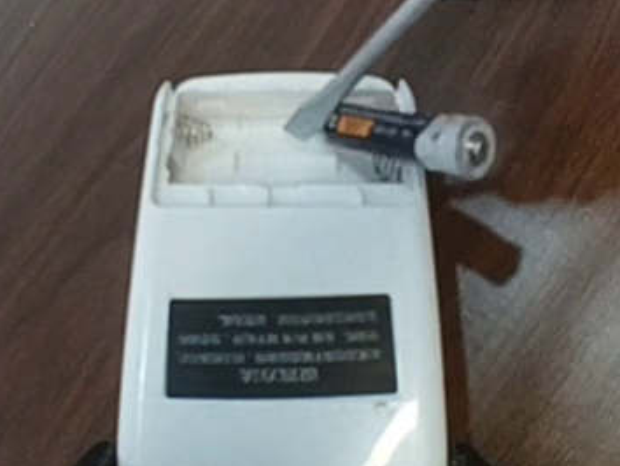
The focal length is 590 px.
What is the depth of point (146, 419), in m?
0.09
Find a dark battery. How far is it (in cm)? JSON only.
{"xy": [373, 130], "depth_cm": 10.9}
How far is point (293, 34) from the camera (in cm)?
17.6
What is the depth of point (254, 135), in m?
0.12
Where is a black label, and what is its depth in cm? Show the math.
Pixel: (256, 345)
Opposite edges: (169, 350), (393, 344)
Size in the image = sqrt((393 - 169)**2 + (350 - 344)**2) = 224 px
True size ~ 3.6 cm
Depth = focal length * true size / size in the image = 590 * 3.6 / 224 = 9.5 cm
